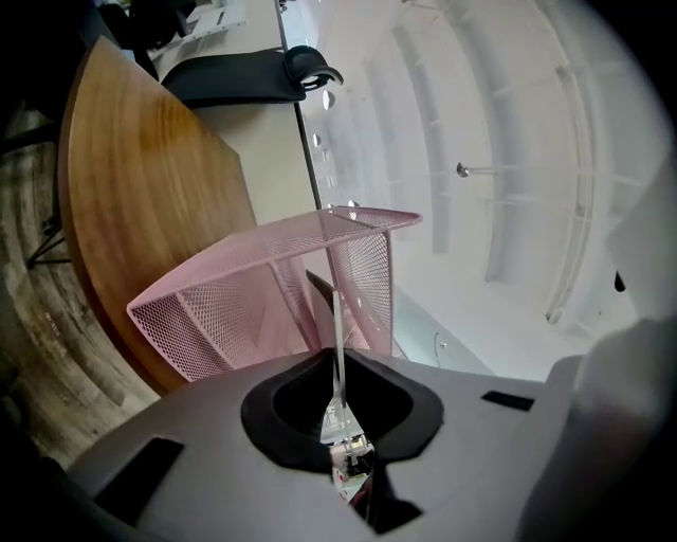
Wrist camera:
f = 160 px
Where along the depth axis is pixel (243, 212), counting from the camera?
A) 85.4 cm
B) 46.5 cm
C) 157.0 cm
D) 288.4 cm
B)
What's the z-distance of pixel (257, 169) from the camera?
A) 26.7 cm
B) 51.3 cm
B)
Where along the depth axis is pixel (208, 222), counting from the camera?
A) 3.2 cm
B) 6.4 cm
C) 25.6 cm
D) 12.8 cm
C)
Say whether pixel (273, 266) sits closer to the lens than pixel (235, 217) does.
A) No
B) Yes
B)
